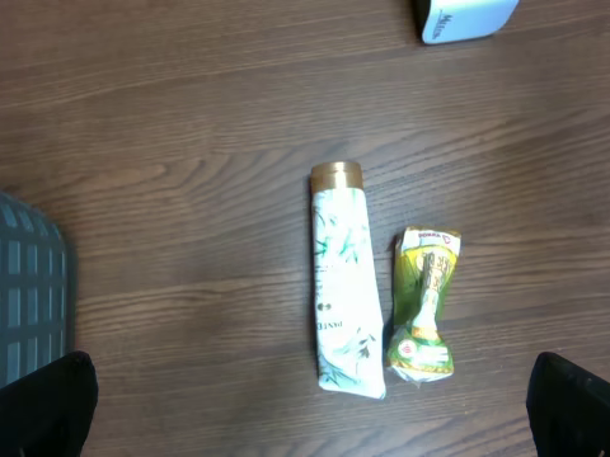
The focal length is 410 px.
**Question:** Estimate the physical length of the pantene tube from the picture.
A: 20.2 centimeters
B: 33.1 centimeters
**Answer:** A

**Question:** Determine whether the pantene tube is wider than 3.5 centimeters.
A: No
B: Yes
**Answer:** B

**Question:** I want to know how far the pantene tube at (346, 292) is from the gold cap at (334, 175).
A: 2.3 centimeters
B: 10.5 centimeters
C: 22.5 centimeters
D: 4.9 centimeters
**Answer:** B

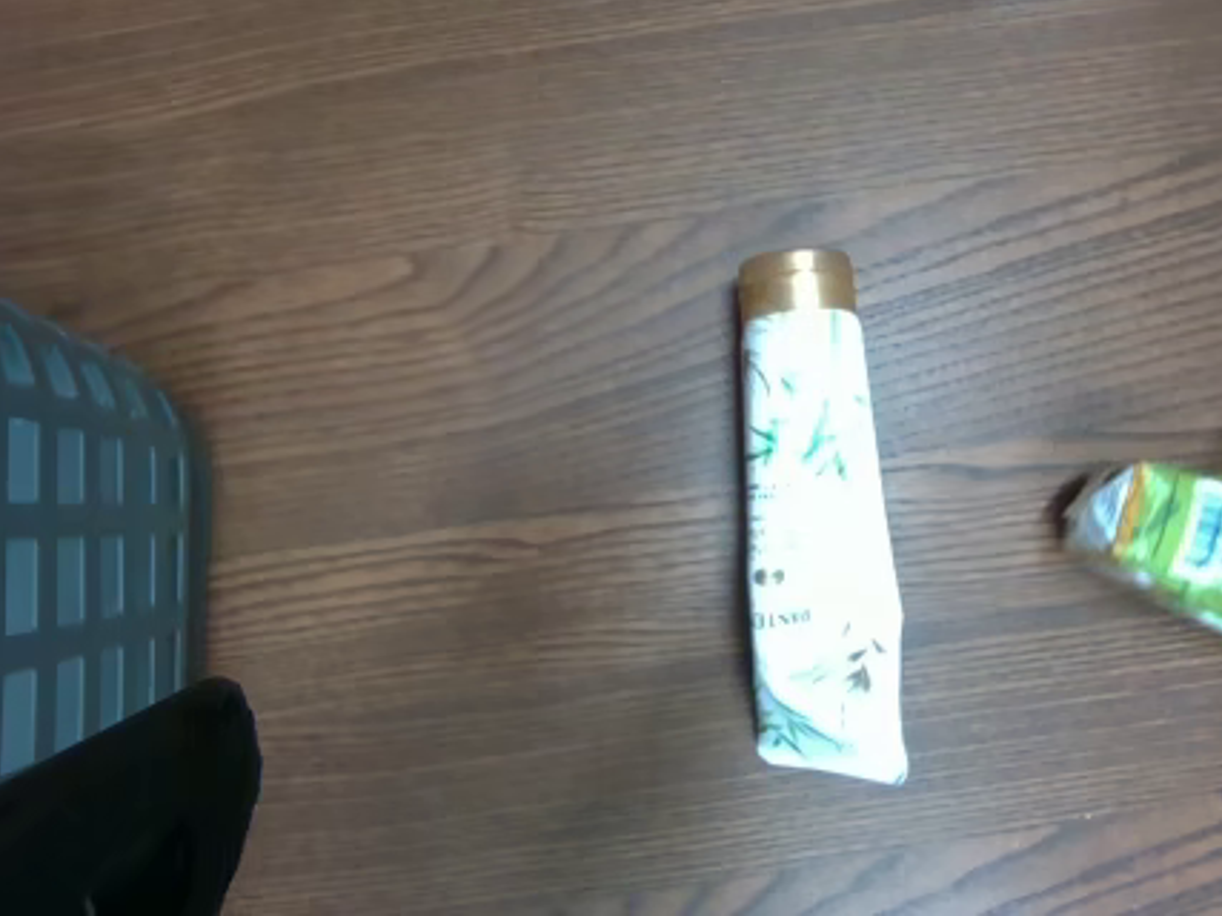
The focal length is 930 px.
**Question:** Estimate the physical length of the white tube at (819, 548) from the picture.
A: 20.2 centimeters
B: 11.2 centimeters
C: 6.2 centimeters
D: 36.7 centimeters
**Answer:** A

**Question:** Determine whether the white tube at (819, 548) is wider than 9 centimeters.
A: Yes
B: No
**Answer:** B

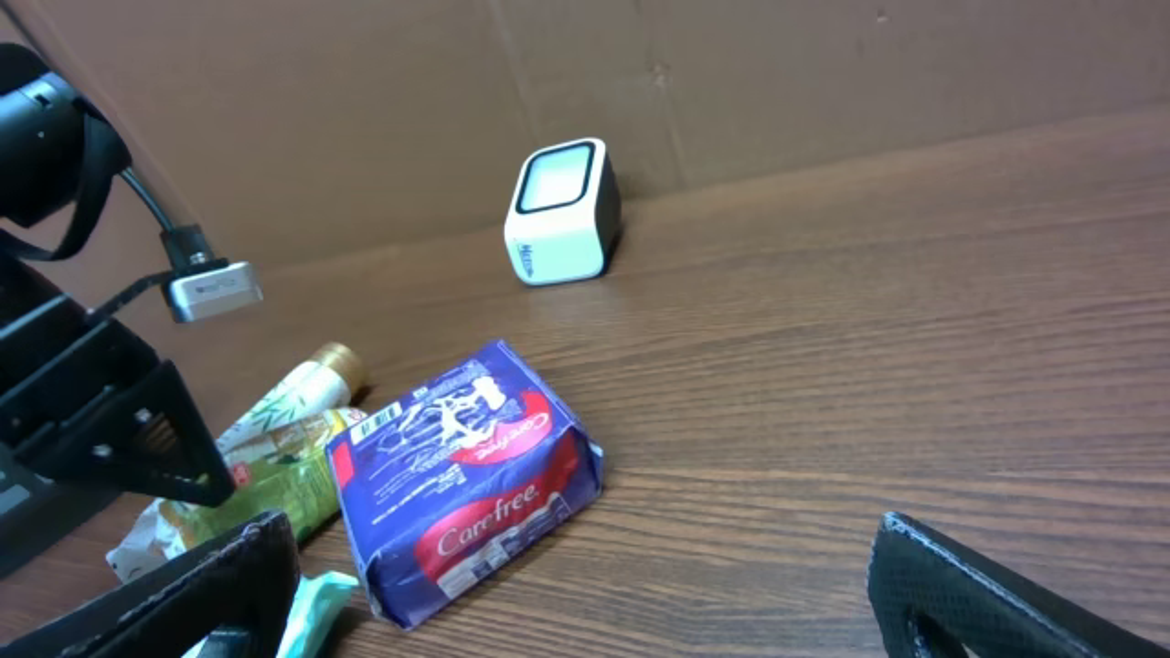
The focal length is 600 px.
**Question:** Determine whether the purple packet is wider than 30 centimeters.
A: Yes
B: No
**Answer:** B

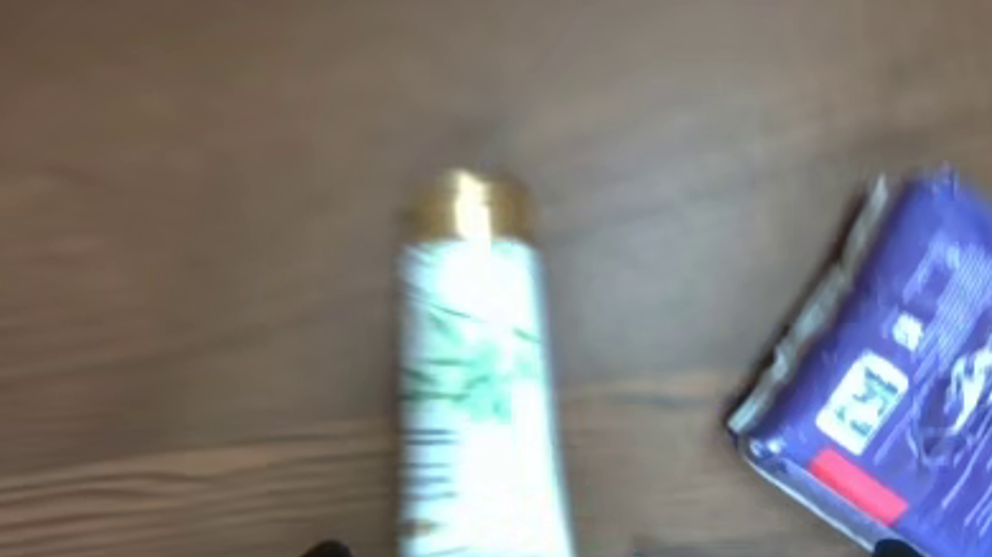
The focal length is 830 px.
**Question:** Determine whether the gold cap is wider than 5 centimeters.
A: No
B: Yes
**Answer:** A

